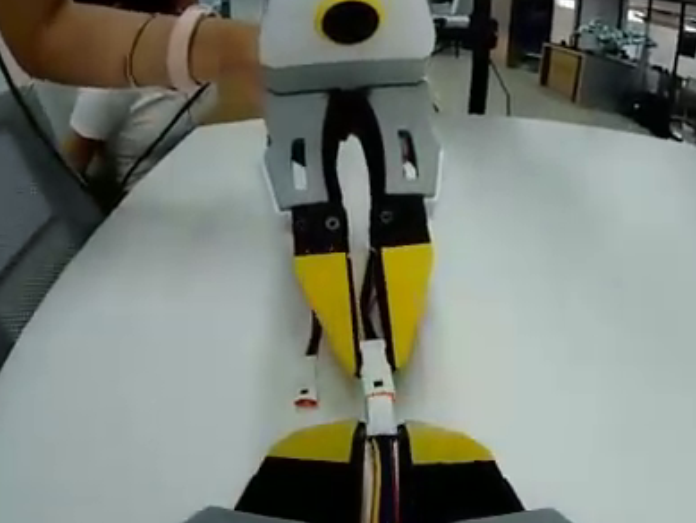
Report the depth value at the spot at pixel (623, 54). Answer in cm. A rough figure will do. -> About 339 centimeters.
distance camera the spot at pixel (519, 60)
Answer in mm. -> About 4570 millimeters.
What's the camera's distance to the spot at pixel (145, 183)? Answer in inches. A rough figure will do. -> About 15 inches.
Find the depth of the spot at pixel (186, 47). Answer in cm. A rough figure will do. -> About 22 centimeters.
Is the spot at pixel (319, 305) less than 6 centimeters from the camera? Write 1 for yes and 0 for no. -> 0
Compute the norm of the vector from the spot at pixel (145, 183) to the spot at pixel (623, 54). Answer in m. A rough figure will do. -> About 5.55 meters.
